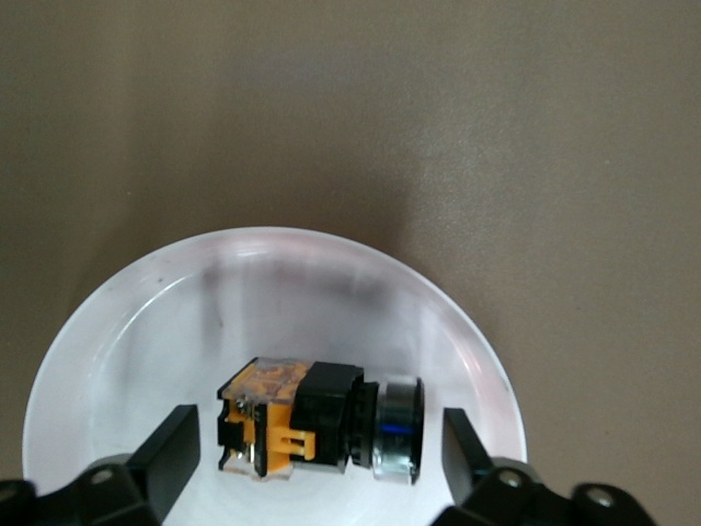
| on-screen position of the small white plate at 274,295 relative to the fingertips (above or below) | above |
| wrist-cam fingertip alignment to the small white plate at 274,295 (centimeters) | left 2 / up 5 |
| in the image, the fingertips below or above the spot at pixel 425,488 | above |
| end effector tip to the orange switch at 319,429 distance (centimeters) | 3 |
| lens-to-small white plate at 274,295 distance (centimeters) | 16 |
